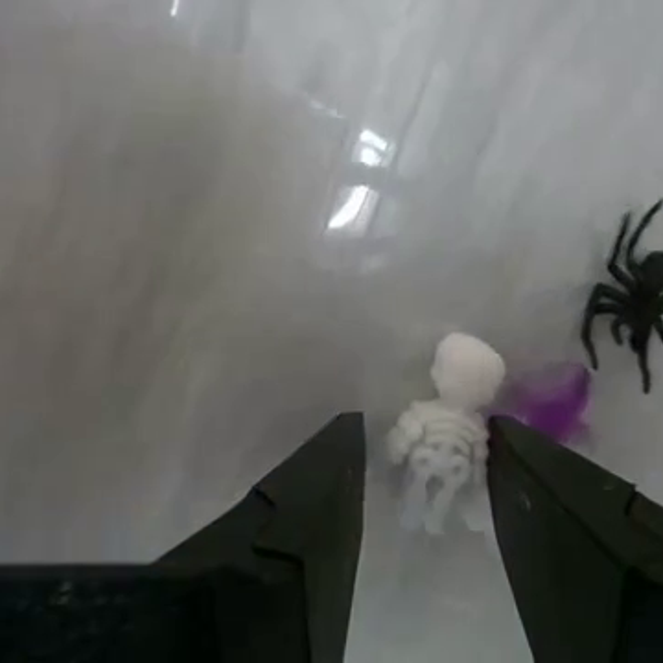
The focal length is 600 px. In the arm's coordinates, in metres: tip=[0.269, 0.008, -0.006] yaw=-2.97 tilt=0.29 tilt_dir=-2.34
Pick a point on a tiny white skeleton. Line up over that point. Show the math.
Tiny white skeleton: at (437, 435)
Spot straight below the gripper: (426, 441)
Offset right in the picture ≈ 0.001 m
Offset up in the picture ≈ 0.003 m
Picture right, in the arm's axes = (cos(yaw), sin(yaw)) = (cos(-2.97), sin(-2.97)) = (-0.985, -0.171)
Picture up, in the arm's axes = (-sin(yaw), cos(yaw)) = (0.171, -0.985)
Move = offset right × picture right + offset up × picture up = 0.001 × (-0.985, -0.171) + 0.003 × (0.171, -0.985) = (0.000, -0.003) m
Goal = tip + move = (0.269, 0.008) + (0.000, -0.003) = (0.269, 0.005) m
Length of the move = √(0.000² + (-0.003)²) = 0.003 m
Lined up to begin with (within 0.02 m)? 0.003 < 0.02, so yes
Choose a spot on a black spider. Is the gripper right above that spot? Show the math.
Black spider: at (643, 301)
Spot straight below the gripper: (426, 441)
Offset right in the picture ≈ 0.044 m
Offset up in the picture ≈ 0.025 m
Picture right, in the arm's axes = (cos(yaw), sin(yaw)) = (cos(-2.97), sin(-2.97)) = (-0.985, -0.171)
Picture up, in the arm's axes = (-sin(yaw), cos(yaw)) = (0.171, -0.985)
Move = offset right × picture right + offset up × picture up = 0.044 × (-0.985, -0.171) + 0.025 × (0.171, -0.985) = (-0.039, -0.032) m
Goal = tip + move = (0.269, 0.008) + (-0.039, -0.032) = (0.230, -0.024) m
Length of the move = √((-0.039)² + (-0.032)²) = 0.050 m
Lined up (within 0.02 m)? 0.050 ≥ 0.02, so no
